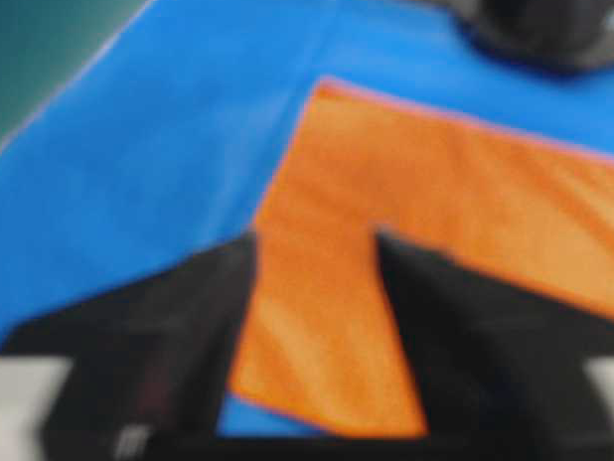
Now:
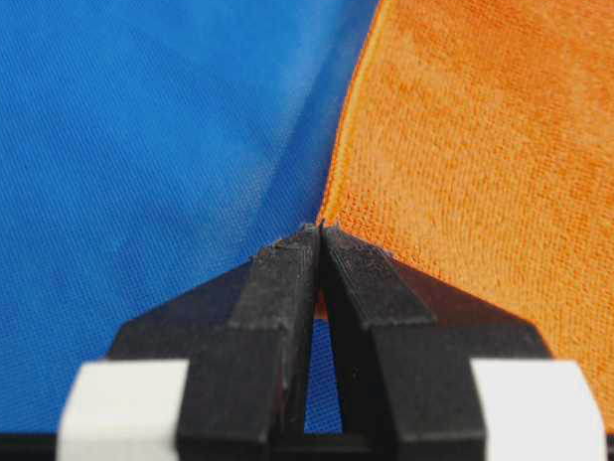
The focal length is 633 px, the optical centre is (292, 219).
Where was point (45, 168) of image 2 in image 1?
[51, 273]
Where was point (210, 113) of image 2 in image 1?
[152, 245]
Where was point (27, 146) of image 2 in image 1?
[41, 261]
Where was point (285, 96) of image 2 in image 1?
[197, 237]
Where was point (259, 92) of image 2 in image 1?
[182, 235]
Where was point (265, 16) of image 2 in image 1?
[187, 195]
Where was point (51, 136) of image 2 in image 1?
[56, 256]
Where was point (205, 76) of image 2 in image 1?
[150, 226]
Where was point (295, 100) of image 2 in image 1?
[203, 239]
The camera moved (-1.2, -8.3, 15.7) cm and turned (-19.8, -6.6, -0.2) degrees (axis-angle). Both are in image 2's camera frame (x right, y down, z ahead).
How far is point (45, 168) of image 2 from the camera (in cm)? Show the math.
In image 1: (51, 273)
Lens distortion: small
With the camera's turn undone = (51, 273) rotated by (19.8, 6.6, 0.2) degrees = (126, 51)
Disparity in y = 51 − 168 = -117 px
Pixels from centre = 51 − 219 = -168 px
Depth = (focal length × move down − pixels from centre × move ahead) ÷ disparity = (633 × (-8.3) − (-168) × 15.7) ÷ (-117) = (-5253.9 − (-2637.6)) ÷ (-117) = -2616.3 ÷ (-117) = 22.4 cm
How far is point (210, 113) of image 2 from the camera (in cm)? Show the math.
In image 1: (152, 245)
Lens distortion: small
With the camera's turn undone = (152, 245) rotated by (19.8, 6.6, 0.2) degrees = (223, 21)
Disparity in y = 21 − 113 = -92 px
Pixels from centre = 21 − 219 = -198 px
Depth = (focal length × move down − pixels from centre × move ahead) ÷ disparity = (633 × (-8.3) − (-198) × 15.7) ÷ (-92) = (-5253.9 − (-3108.6)) ÷ (-92) = -2145.3 ÷ (-92) = 23.3 cm
